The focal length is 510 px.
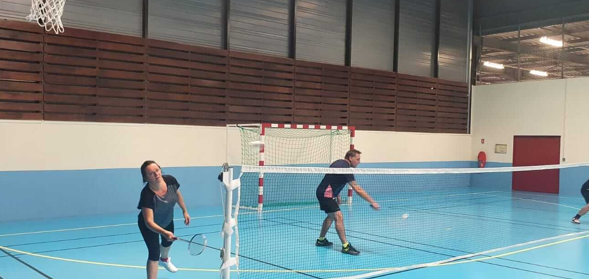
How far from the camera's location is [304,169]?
535 cm

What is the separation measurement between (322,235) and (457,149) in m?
14.2

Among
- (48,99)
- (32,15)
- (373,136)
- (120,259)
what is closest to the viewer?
(120,259)

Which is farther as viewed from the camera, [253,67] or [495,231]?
[253,67]

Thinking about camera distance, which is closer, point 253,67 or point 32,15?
point 32,15

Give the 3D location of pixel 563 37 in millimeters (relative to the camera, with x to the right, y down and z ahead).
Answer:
(10298, -3893, 20038)

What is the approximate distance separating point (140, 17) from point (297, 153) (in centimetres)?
637

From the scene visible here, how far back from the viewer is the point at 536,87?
20.5 m

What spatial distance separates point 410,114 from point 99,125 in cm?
1202

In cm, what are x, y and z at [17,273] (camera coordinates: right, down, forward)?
(-393, 189, 698)

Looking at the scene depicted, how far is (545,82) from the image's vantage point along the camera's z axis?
20.2m

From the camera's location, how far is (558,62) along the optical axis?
20274 mm

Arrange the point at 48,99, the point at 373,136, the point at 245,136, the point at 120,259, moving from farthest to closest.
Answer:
the point at 373,136 → the point at 245,136 → the point at 48,99 → the point at 120,259

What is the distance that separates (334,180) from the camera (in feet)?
28.4

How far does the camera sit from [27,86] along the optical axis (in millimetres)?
11534

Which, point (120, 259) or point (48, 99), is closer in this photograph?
point (120, 259)

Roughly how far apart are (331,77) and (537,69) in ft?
29.9

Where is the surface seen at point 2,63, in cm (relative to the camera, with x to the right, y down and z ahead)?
(-663, -173, 1121)

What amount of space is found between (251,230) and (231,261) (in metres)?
6.70

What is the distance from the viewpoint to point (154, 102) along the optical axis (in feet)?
44.5

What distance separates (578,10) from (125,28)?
53.6 ft

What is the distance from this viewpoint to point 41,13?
31.6 ft

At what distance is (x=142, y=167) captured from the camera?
5.83m
